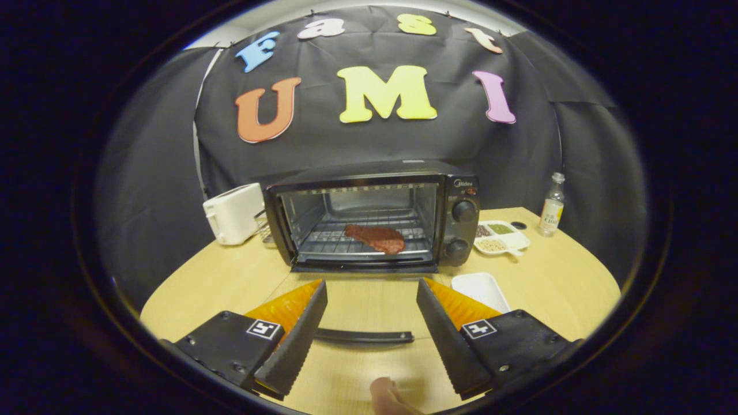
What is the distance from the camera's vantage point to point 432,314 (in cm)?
9.8

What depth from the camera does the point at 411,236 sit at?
0.374 metres

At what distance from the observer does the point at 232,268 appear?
0.332 metres

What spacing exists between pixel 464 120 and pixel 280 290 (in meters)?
0.803

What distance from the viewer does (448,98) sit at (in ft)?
1.752

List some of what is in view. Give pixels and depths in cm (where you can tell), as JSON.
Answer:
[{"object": "desk", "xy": [219, 282]}, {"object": "toaster oven", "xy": [372, 216], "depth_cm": 49.1}]

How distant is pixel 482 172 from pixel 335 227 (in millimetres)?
591

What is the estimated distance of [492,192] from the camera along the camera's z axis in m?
0.645

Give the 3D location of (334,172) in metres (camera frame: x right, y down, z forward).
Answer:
(-0.076, -0.085, 0.341)

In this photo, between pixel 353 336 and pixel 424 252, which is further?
pixel 424 252

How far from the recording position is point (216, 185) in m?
0.647

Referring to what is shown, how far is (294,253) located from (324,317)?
0.479 ft

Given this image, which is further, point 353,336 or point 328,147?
point 328,147

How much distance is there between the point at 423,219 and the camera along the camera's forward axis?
37.6 centimetres

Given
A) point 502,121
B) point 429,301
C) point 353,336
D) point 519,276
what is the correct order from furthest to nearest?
point 502,121 → point 519,276 → point 353,336 → point 429,301

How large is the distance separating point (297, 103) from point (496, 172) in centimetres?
84.6

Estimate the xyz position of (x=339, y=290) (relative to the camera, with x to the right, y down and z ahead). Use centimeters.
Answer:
(-5.9, 15.6, 28.6)

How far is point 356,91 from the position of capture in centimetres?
54.9
